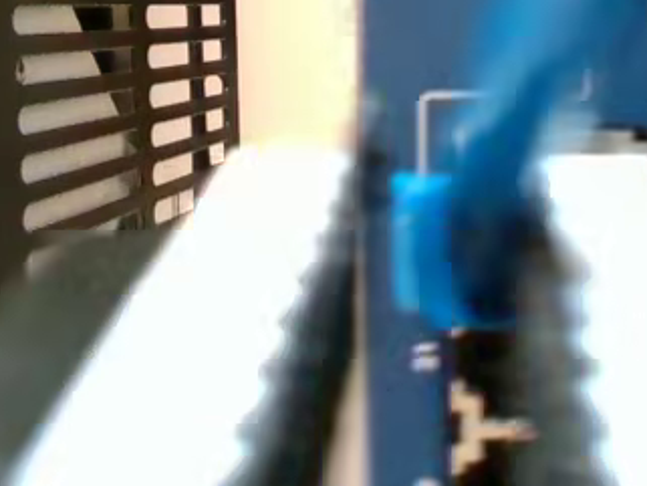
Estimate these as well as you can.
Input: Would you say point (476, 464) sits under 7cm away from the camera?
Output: No
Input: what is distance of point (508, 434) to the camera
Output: 12.9cm
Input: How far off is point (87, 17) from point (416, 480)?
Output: 35.2cm
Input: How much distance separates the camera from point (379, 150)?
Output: 12.9cm
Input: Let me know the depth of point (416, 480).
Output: 13.3cm
